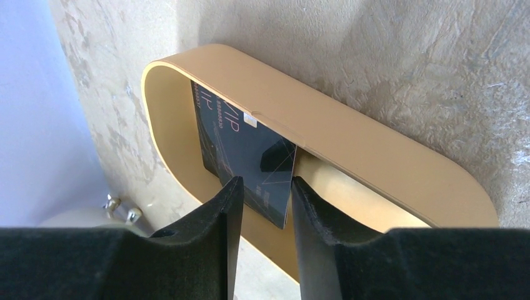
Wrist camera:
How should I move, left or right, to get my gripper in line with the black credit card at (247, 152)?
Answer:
left
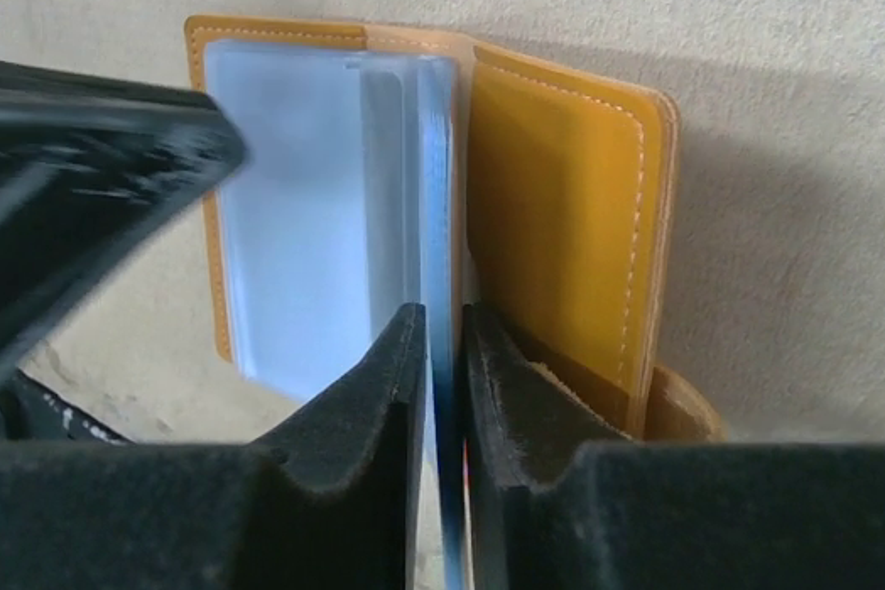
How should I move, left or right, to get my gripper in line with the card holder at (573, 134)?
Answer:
right
